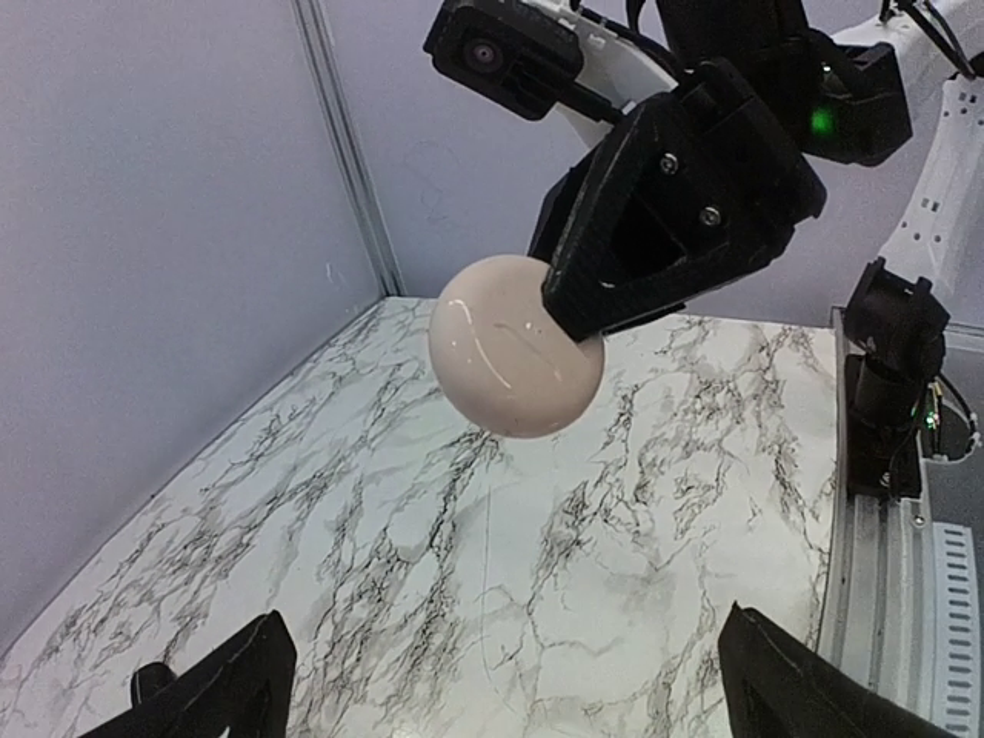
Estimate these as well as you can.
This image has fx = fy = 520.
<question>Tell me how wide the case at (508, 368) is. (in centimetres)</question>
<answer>The real-world width of the case at (508, 368) is close to 3.3 centimetres.</answer>
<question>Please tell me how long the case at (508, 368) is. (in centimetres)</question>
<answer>Taking its longest dimension, the case at (508, 368) measures about 4.8 centimetres.</answer>
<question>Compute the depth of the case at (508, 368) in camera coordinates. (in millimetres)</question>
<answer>The case at (508, 368) appears at a camera distance of 125 millimetres.</answer>
